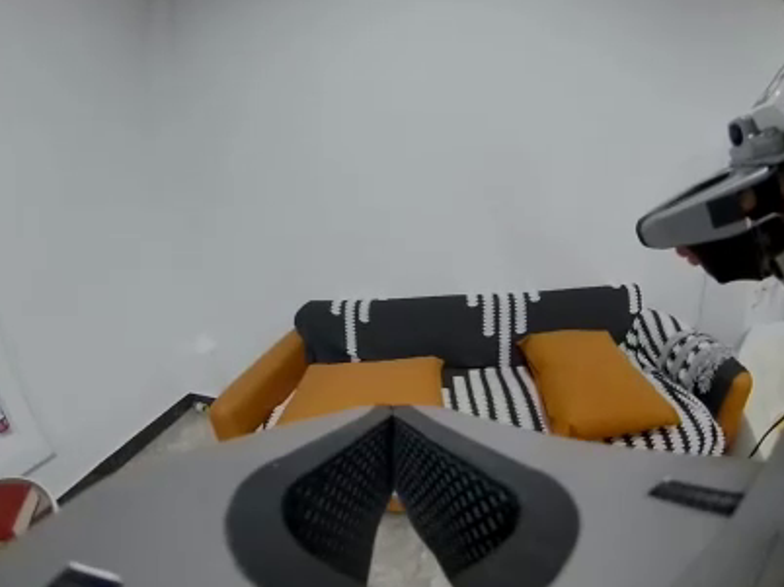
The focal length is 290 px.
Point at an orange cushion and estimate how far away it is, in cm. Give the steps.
Position in the image: (330, 389)
Edge pixels: (294, 395), (441, 377)
Span in pixels = sqrt((441 - 294)^2 + (395 - 377)^2) = 148 px
Actual span: about 49.5 cm
Depth = focal length * actual span / span in pixels = 290 * 49.5 / 148 = 97.0 cm
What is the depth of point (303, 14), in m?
1.053
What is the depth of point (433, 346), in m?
1.163
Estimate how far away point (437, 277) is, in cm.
119.9
